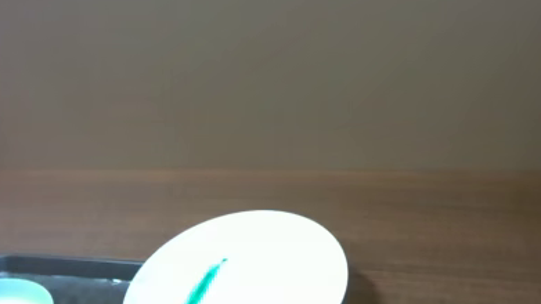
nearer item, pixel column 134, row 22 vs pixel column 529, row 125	pixel column 529, row 125
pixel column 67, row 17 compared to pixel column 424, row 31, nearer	pixel column 424, row 31
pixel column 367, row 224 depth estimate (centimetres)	48.3
